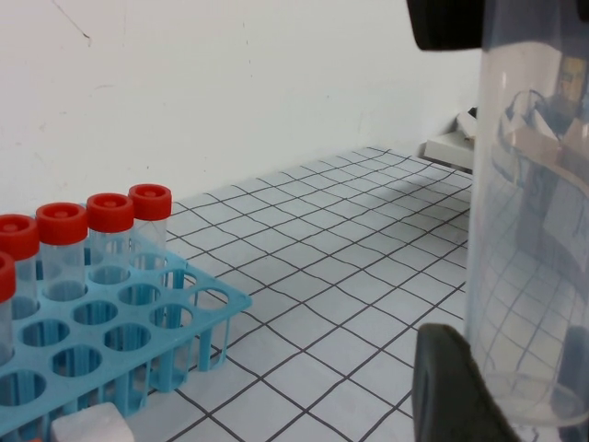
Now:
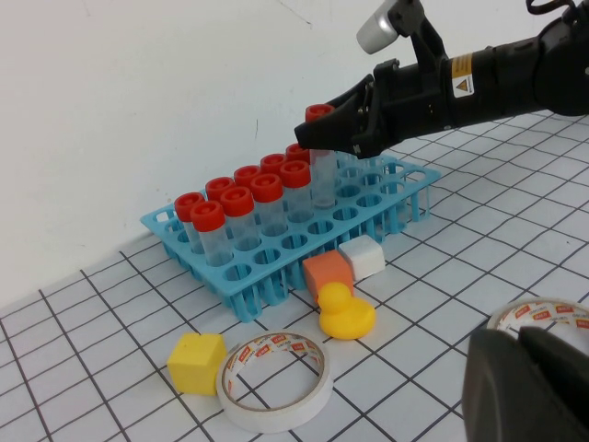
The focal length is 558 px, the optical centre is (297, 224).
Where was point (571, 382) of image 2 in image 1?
on the gripper
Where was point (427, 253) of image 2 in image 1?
[213, 439]
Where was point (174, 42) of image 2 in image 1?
out of view
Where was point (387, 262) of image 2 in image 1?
out of view
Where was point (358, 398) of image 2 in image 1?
out of view
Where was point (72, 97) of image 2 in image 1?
out of view
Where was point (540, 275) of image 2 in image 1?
out of view
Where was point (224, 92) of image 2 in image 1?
out of view
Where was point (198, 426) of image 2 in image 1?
out of view
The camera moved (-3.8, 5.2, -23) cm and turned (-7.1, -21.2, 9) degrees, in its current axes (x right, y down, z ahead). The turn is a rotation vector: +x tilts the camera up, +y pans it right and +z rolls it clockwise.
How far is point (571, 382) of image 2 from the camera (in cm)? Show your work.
In image 1: it moves with the camera, so can't triangulate
Depth ≈ 9.1 cm
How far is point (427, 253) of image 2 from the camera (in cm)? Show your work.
In image 1: (213, 439)
Lens distortion: small
Corrected for the turn = (213, 439) rotated by (7.1, 21.2, -9) degrees = (450, 360)
Parallax in y = 360 − 253 = 107 px
Pixels from centre = 360 − 224 = 136 px
Depth = (focal length × move down − pixels from centre × move ahead) / parallax = (558 × 5.2 − 136 × (-23)) / 107 = (2901.6 − (-3128)) / 107 = 6029.6 / 107 = 56.4 cm
